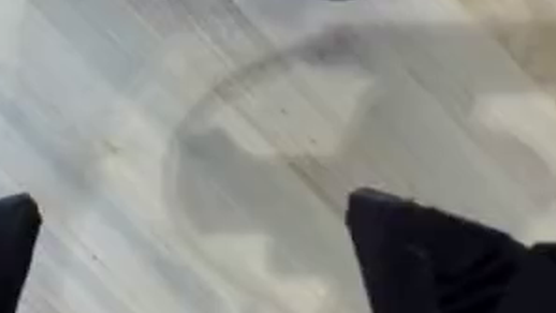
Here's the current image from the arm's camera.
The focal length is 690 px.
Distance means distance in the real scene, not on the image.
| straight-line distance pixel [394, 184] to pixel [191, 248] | 134mm |
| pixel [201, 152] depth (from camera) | 433mm |
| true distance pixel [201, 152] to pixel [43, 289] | 148mm |
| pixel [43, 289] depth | 456mm |
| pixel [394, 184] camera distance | 430mm |
